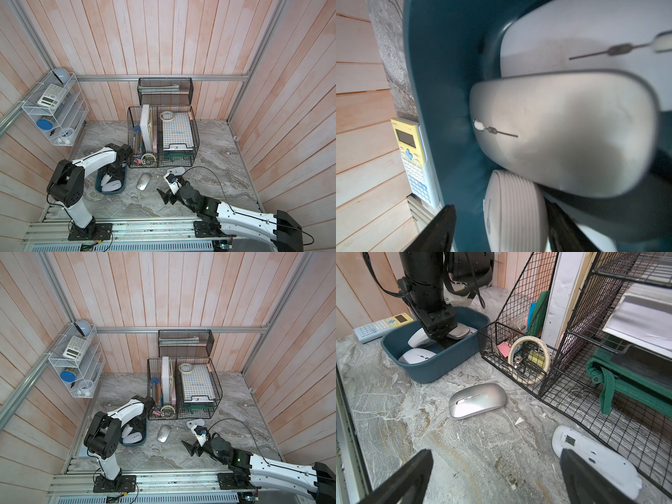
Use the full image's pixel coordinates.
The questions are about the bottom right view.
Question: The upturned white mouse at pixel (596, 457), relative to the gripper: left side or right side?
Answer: right

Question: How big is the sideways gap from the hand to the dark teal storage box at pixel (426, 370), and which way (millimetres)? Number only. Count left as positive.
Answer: +151

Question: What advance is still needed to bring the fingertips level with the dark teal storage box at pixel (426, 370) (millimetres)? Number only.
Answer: 202

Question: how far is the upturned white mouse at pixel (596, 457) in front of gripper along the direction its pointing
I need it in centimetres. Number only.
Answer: 7.1

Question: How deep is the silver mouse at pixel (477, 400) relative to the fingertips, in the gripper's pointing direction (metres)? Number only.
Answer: 0.155

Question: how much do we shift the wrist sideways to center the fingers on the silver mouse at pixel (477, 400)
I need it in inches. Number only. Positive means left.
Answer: +1.6

